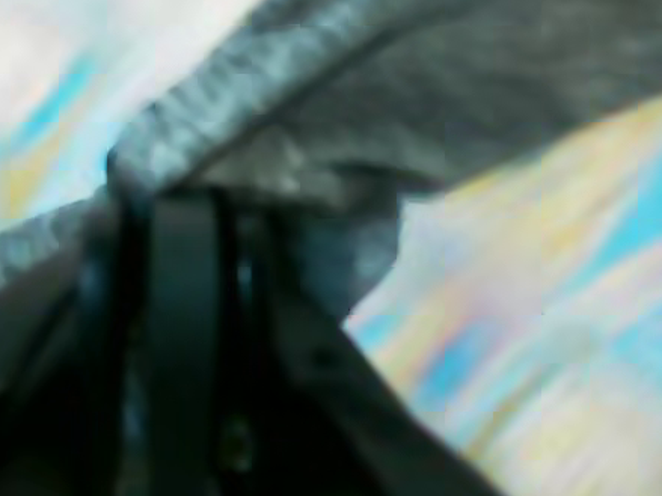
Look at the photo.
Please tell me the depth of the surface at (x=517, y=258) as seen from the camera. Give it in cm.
The surface at (x=517, y=258) sits about 19.0 centimetres away.

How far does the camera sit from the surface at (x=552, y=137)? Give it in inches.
Estimated at 7.2 inches.

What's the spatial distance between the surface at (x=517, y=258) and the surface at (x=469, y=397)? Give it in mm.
Best guess: 33 millimetres.

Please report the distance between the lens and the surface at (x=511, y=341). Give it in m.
I'd estimate 0.192 metres.

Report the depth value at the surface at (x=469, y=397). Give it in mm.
Estimated at 192 millimetres.

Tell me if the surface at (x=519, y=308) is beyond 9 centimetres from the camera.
Yes.

